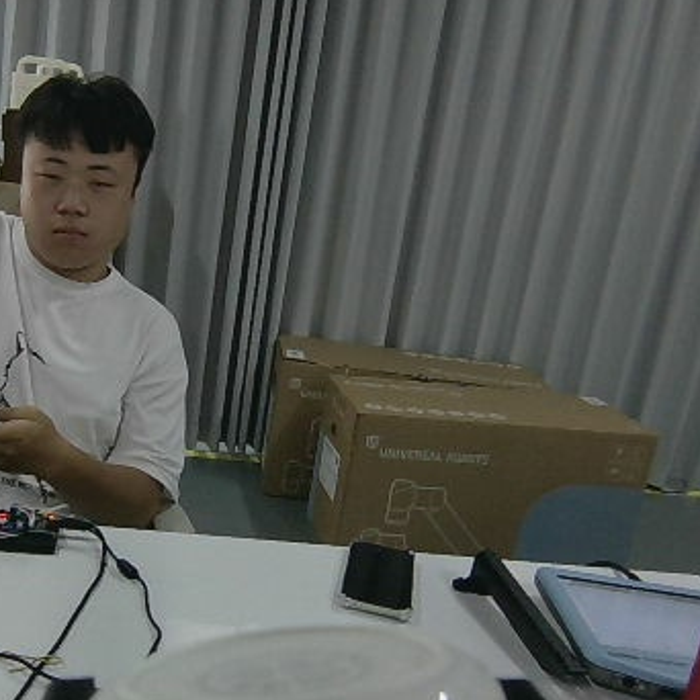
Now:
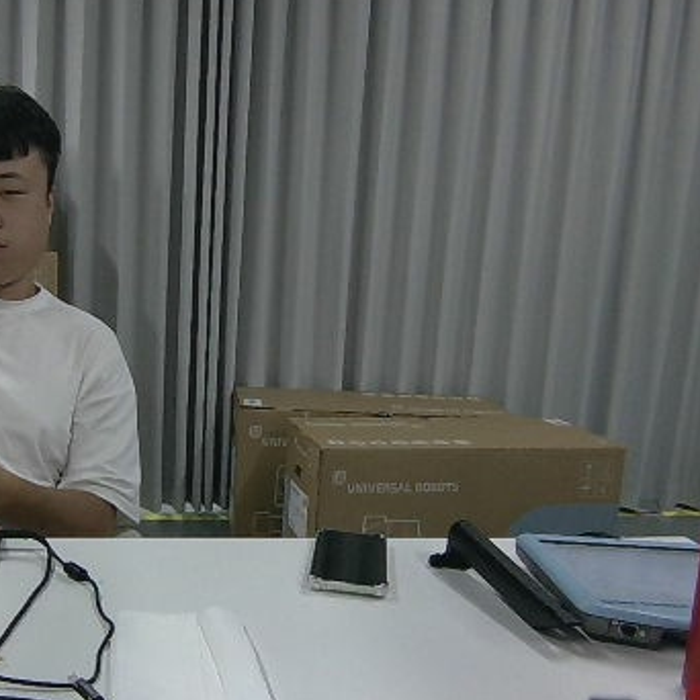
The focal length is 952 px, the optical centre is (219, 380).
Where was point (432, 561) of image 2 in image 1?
[455, 584]
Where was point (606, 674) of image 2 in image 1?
out of view
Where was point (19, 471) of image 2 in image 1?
[75, 441]
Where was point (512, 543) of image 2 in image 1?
[531, 575]
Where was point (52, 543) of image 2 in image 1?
[106, 535]
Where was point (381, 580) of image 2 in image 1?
[407, 603]
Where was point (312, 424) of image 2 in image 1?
[350, 384]
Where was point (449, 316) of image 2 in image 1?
[498, 283]
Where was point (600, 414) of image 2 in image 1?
[639, 391]
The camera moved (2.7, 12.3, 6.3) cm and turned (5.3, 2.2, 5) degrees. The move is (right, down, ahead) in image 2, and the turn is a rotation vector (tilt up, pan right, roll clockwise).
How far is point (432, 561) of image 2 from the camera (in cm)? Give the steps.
Same point in image 1: (455, 584)
Lens distortion: small
Corrected for the turn = (455, 584) rotated by (-5.3, -2.2, -5) degrees = (443, 655)
Shift in y = 655 - 561 = 94 px
Pixels from centre = 655 - 380 = 275 px
Depth = (focal length × move down - pixels from centre × move ahead) / shift = (952 × 12.3 - 275 × 6.3) / 94 = (11709.6 - 1732.5) / 94 = 9977.1 / 94 = 106.1 cm
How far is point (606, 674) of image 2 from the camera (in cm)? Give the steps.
Same point in image 1: out of view, so can't triangulate
Depth by eye ≈ 81.2 cm
